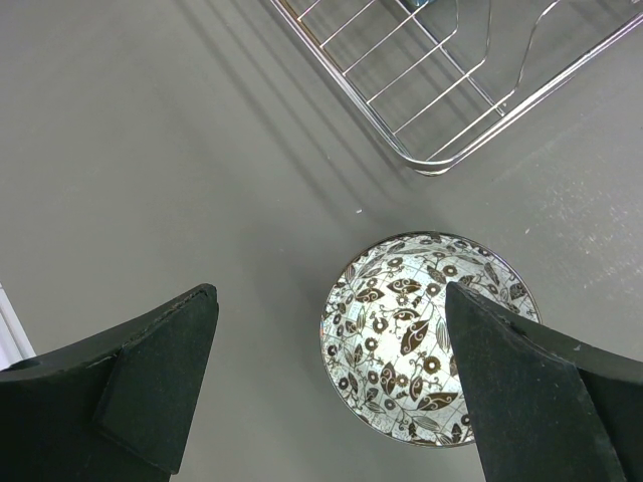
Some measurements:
### Say whether the spot at pixel (x=433, y=461) is located less than 0.1 meters from the camera that shot this. True or false?
false

### What's the straight distance from the spot at pixel (x=455, y=189) over to the spot at pixel (x=83, y=468)?
0.266 meters

### Find the depth of the spot at pixel (x=455, y=189).
0.285 meters

